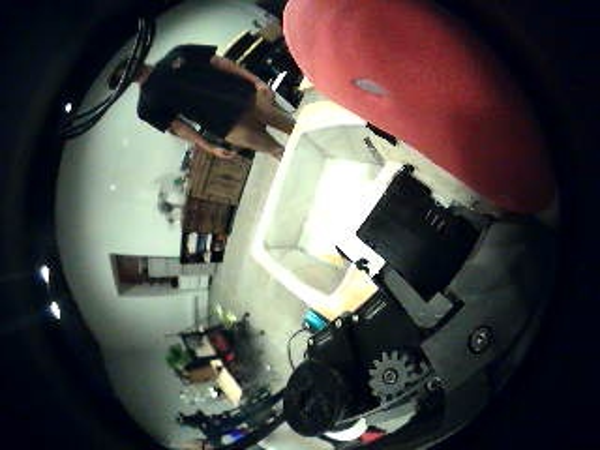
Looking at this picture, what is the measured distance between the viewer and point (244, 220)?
2094mm

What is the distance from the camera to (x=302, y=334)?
1240mm

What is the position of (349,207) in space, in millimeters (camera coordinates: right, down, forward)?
(140, -38, 376)

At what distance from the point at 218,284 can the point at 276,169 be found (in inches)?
100.07

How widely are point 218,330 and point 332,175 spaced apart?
2426 mm

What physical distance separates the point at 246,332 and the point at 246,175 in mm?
2606

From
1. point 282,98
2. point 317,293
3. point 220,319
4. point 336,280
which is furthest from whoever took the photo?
point 220,319

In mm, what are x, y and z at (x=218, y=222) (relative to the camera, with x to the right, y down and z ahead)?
(-1347, 22, 2154)

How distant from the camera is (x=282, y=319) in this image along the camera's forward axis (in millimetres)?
1435

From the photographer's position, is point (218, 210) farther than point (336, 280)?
Yes

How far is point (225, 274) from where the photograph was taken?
2338mm

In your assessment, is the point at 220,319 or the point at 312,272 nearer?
the point at 312,272

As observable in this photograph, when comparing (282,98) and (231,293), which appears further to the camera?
(231,293)

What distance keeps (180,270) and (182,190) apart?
4.700ft

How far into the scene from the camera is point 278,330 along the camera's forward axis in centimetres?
144.8

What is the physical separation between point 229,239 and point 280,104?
7.497ft

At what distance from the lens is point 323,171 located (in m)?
0.44

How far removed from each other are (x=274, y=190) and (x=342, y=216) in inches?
7.83

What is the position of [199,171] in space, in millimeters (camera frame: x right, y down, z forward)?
(-1391, -691, 1649)

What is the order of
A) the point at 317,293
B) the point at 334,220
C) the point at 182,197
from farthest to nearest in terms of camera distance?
1. the point at 182,197
2. the point at 334,220
3. the point at 317,293

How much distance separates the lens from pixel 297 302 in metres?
1.35

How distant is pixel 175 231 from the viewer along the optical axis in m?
1.83

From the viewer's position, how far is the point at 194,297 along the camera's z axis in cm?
244.2
